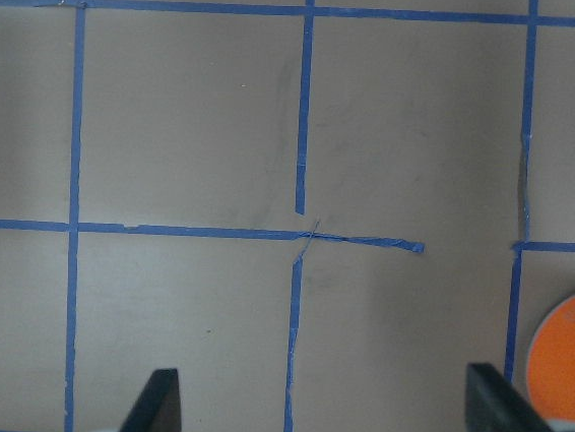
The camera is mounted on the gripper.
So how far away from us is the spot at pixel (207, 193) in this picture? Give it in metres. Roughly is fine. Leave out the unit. 0.51
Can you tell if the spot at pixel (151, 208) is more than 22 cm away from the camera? yep
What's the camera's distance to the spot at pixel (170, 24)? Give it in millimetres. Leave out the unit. 495
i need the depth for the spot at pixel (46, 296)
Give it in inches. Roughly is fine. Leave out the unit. 20
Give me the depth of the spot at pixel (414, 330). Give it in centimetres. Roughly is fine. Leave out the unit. 52
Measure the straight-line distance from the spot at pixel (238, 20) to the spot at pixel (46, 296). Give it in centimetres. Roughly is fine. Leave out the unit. 36
